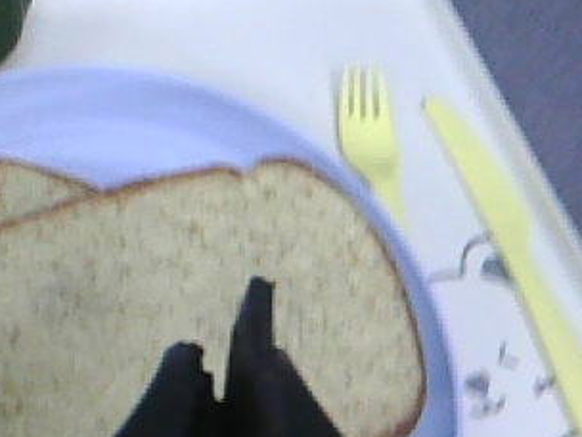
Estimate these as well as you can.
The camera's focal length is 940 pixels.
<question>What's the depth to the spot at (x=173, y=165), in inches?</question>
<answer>Somewhere near 14.2 in.</answer>
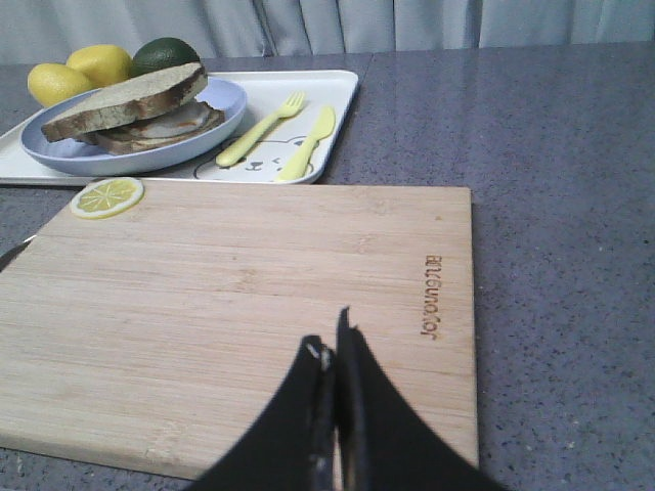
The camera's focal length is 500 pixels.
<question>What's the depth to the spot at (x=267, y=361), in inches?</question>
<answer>Somewhere near 10.7 in.</answer>
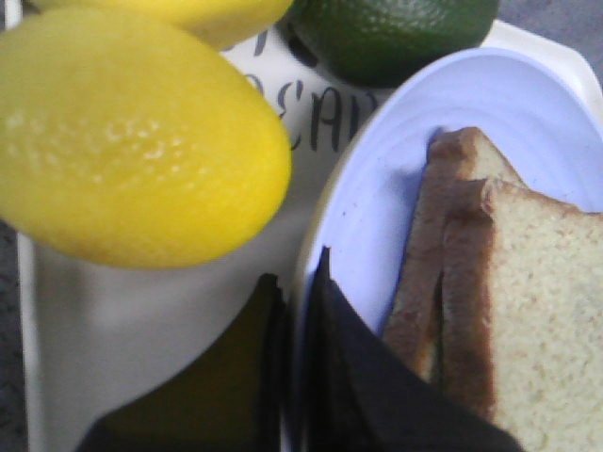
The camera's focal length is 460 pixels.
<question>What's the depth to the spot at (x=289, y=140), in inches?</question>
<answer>Somewhere near 7.2 in.</answer>
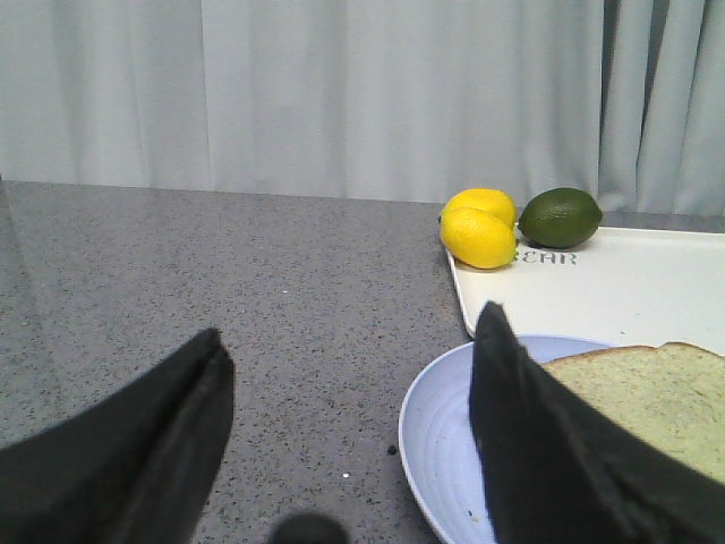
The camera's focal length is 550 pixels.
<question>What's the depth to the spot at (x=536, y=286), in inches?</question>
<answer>Somewhere near 21.3 in.</answer>
